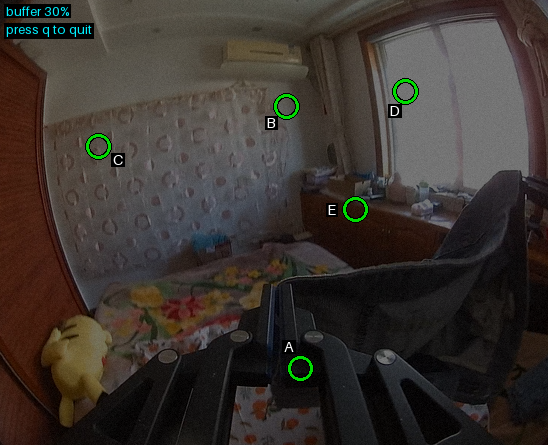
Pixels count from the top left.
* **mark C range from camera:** 1.40 m
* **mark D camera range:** 1.47 m
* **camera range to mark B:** 2.07 m
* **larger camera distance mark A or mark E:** Mark E
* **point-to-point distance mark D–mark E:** 1.14 m
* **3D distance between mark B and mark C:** 1.74 m
